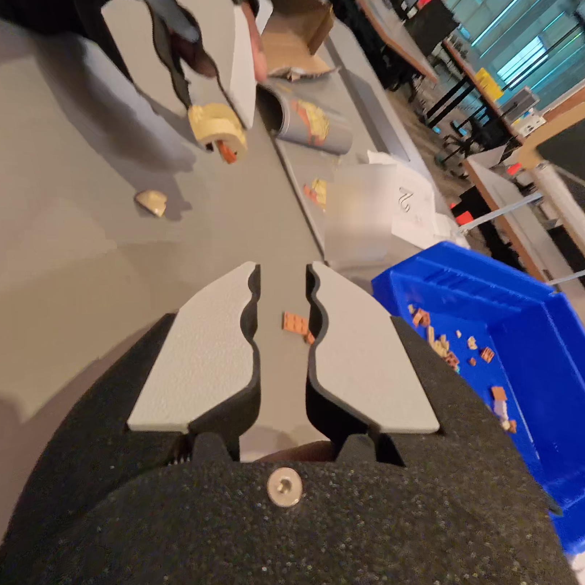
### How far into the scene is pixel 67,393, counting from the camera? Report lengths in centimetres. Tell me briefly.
Seen from the camera, pixel 67,393 lies at a depth of 15.0 cm.

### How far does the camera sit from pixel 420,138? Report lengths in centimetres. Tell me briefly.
Pixel 420,138 sits 396.0 cm from the camera.

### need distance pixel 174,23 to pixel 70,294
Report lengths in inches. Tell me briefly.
Taking depth into account, pixel 174,23 and pixel 70,294 are 7.2 in apart.

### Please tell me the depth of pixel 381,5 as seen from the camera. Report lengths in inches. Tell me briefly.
In this image, the depth of pixel 381,5 is roughly 96.5 in.

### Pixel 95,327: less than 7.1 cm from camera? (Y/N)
N

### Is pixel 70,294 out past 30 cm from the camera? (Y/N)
N

